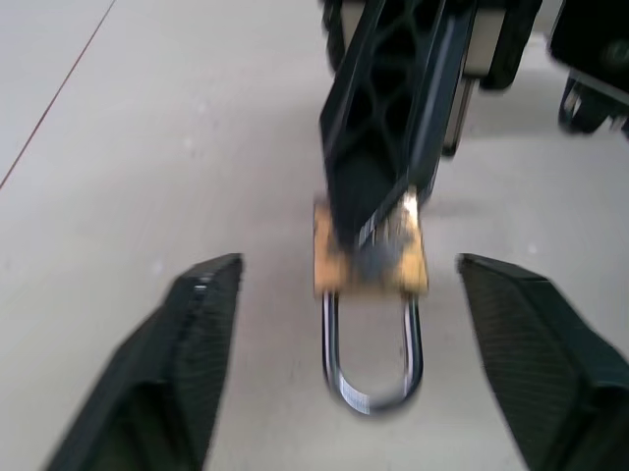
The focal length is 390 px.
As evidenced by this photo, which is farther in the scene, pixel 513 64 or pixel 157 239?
pixel 157 239

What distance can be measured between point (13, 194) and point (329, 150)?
197mm

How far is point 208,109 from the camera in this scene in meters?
0.246

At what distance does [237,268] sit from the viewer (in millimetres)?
101

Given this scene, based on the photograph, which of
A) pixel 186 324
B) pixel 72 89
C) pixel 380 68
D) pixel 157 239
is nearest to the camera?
pixel 186 324

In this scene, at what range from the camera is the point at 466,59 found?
0.328ft

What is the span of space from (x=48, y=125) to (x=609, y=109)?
11.10 inches

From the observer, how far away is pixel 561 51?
0.358 ft

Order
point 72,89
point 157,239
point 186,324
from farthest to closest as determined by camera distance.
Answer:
point 72,89
point 157,239
point 186,324

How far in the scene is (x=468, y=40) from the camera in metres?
0.092

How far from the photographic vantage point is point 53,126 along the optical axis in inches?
9.22

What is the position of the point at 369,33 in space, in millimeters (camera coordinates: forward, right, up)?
(89, 13, 47)

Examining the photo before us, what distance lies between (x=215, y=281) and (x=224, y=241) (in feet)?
0.335

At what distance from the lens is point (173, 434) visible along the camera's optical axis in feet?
0.206

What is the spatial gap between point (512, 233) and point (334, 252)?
0.135 metres

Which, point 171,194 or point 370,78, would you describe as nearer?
point 370,78

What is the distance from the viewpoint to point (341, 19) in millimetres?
113

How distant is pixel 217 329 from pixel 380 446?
0.065m

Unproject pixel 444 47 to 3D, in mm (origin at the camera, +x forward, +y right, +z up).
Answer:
(86, 29, 43)

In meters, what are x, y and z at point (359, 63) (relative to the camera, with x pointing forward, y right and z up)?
(0.087, 0.010, 0.039)

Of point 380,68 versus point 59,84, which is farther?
point 59,84

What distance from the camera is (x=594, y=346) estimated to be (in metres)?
0.062

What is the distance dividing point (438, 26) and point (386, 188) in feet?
0.129
